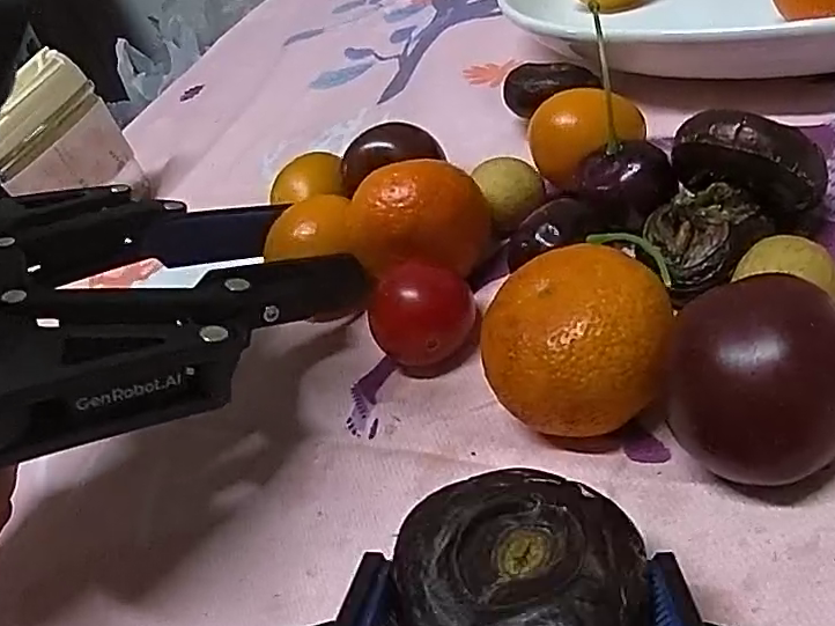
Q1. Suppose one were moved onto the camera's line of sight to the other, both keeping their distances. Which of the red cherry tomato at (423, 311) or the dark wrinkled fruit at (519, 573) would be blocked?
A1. The red cherry tomato.

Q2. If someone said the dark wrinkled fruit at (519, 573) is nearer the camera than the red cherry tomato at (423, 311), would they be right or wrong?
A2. Right.

